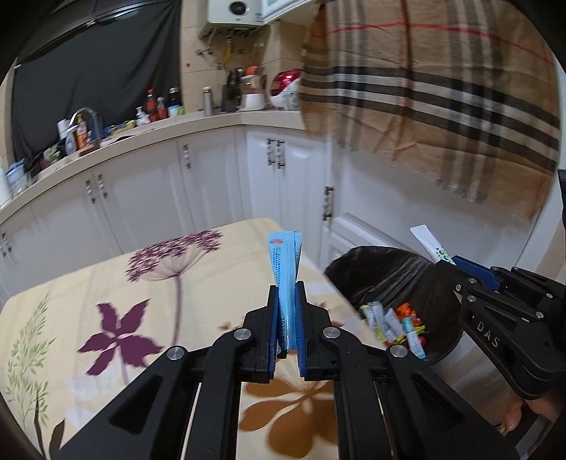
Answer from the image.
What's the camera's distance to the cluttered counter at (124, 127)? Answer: 39.1 inches
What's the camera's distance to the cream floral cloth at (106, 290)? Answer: 9.3 inches
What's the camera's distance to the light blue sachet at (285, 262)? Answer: 5.0 inches
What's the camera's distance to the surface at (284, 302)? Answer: 4.2 inches
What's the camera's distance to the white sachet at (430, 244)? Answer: 6.6 inches
